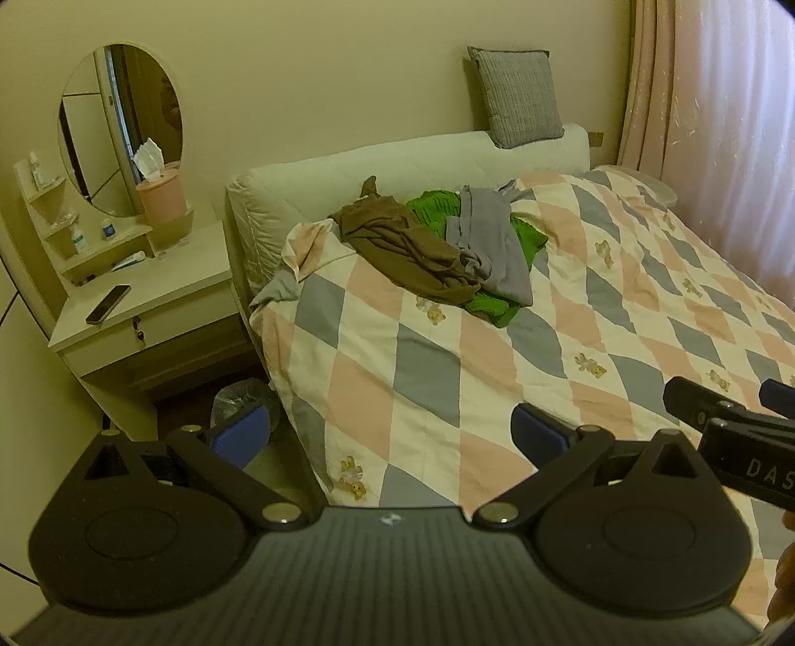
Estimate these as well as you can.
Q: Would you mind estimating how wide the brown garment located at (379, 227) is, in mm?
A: 138 mm wide.
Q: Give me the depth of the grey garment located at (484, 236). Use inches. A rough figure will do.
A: It's about 31 in away.
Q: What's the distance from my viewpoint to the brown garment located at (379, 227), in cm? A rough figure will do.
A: That's 82 cm.
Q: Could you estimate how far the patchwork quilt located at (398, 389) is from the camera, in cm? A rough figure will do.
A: Around 63 cm.
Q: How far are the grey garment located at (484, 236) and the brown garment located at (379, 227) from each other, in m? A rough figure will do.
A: Around 0.24 m, point to point.
